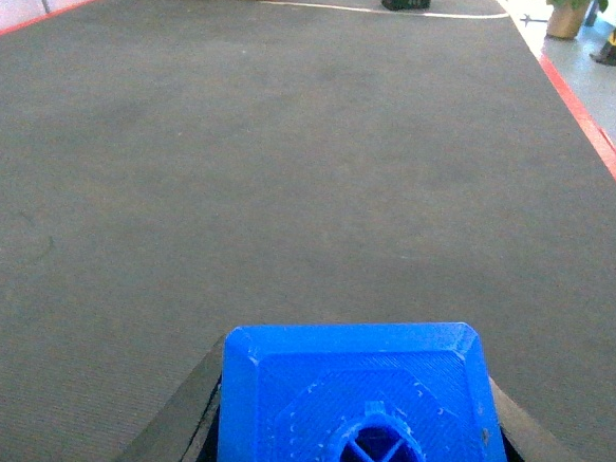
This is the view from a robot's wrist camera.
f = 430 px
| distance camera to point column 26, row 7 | 1170 millimetres |
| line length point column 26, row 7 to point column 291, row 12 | 721 millimetres |
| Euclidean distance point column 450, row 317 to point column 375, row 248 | 107 millimetres |
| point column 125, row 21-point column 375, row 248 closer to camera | point column 375, row 248 |
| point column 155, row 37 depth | 1047 millimetres |
